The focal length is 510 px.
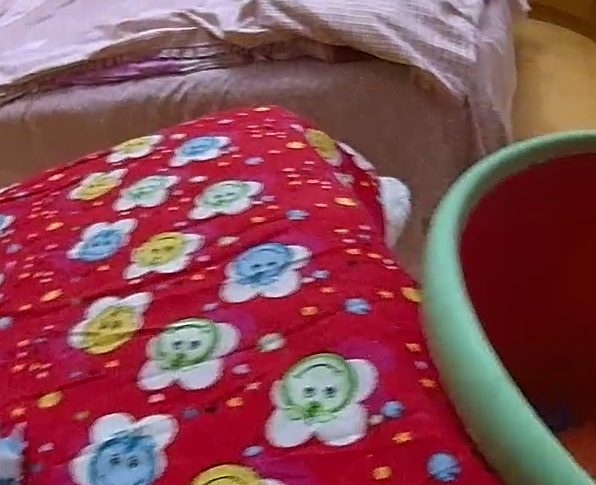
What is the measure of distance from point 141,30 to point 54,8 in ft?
4.22

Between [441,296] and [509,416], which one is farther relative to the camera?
[441,296]

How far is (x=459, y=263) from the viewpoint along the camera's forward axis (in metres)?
0.19

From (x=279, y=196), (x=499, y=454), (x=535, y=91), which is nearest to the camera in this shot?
(x=499, y=454)

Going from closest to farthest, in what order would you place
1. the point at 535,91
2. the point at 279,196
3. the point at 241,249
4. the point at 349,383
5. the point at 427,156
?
1. the point at 349,383
2. the point at 241,249
3. the point at 279,196
4. the point at 427,156
5. the point at 535,91

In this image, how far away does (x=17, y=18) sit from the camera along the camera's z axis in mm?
1723

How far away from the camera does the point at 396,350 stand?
178 mm

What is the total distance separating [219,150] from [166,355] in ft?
0.57

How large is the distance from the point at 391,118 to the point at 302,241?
526 mm

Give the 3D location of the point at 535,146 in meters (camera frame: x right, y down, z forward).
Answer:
(0.131, -0.057, 0.255)

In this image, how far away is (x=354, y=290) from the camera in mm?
204

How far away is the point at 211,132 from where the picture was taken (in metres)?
0.36

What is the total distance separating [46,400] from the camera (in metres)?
0.19

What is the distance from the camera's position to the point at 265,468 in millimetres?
151

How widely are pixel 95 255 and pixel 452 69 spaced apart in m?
0.57

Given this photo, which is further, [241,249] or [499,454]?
[241,249]

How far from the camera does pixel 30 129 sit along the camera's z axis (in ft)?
3.31

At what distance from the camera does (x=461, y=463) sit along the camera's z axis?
140 mm

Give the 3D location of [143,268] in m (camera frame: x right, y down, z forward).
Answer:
(-0.076, 0.012, 0.245)

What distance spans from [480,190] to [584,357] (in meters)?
0.18

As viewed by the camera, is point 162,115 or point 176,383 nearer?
point 176,383

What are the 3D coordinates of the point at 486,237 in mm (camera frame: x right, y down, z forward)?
(93, -6, 241)

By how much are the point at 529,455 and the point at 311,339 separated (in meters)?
0.09
